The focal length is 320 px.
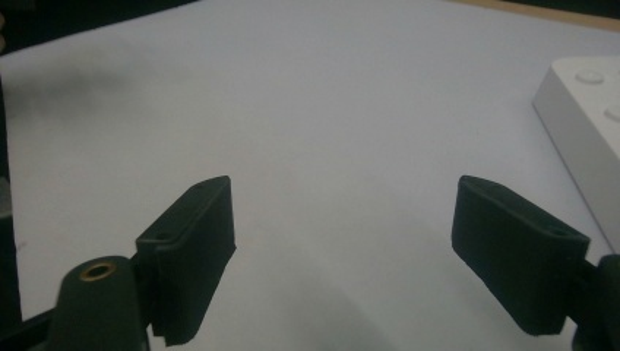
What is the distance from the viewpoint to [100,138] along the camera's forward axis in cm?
26.2

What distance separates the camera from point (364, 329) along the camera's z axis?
0.441 feet

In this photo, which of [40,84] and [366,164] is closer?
[366,164]

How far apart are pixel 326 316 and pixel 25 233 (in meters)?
0.191

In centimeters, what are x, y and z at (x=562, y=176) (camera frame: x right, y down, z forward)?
(14.7, 0.1, 18.4)

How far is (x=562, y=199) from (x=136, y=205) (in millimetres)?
249

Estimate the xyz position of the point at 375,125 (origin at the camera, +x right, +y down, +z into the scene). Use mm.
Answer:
(49, -37, 237)

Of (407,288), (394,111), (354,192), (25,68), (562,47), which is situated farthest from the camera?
(25,68)

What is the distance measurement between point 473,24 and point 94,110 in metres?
0.410

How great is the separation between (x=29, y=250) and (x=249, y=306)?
14.0cm

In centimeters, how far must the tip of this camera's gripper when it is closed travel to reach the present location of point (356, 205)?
7.4

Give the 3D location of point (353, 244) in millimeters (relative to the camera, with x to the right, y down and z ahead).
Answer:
(23, 36, 165)

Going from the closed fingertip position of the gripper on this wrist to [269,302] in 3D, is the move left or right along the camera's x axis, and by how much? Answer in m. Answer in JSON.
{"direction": "left", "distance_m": 0.027}

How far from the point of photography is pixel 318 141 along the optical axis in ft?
0.756

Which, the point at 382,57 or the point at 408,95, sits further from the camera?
the point at 382,57

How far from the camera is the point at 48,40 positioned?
462 millimetres

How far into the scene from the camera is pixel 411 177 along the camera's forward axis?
0.195 m

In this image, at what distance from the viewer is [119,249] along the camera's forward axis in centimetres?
17.7

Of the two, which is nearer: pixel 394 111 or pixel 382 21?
pixel 394 111

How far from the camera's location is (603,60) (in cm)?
21.2

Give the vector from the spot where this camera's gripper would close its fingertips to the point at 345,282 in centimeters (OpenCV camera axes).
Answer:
(0.8, 4.4, 3.8)

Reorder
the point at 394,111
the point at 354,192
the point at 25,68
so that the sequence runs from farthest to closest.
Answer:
1. the point at 25,68
2. the point at 394,111
3. the point at 354,192

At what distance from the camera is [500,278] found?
7.9cm

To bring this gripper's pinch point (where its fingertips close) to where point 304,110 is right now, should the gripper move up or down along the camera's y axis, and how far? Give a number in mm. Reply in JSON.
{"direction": "up", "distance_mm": 60}

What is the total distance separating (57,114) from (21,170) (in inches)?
3.18

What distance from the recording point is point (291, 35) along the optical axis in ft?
1.265

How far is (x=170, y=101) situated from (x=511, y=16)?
0.390 meters
